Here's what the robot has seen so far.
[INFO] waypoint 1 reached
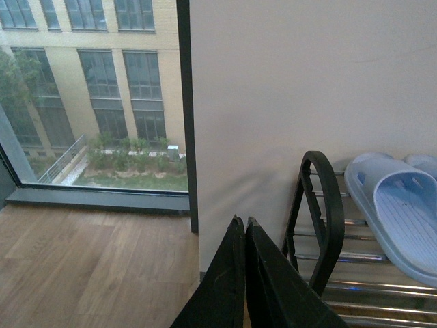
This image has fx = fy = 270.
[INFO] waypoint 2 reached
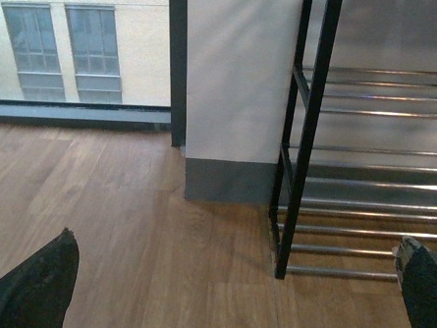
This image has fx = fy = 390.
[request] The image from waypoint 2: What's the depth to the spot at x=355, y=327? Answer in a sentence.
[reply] I'd estimate 65.8 cm.
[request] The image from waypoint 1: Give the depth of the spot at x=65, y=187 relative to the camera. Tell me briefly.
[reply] 118.1 cm from the camera.
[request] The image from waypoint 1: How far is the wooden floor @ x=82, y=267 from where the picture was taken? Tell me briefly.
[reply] Somewhere near 89.7 cm.
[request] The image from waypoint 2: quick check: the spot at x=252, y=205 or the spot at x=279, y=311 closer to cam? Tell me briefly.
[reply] The spot at x=279, y=311, by the look of it.
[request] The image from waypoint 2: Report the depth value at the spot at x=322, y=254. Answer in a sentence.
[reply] I'd estimate 78.3 cm.
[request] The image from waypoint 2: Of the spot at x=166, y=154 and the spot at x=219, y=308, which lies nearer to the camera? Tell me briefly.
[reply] Looks like the spot at x=219, y=308.
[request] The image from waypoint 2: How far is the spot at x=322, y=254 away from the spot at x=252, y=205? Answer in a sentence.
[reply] The distance is about 19.5 cm.
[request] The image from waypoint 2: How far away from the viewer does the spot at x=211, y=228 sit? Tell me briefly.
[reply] About 84.3 cm from the camera.
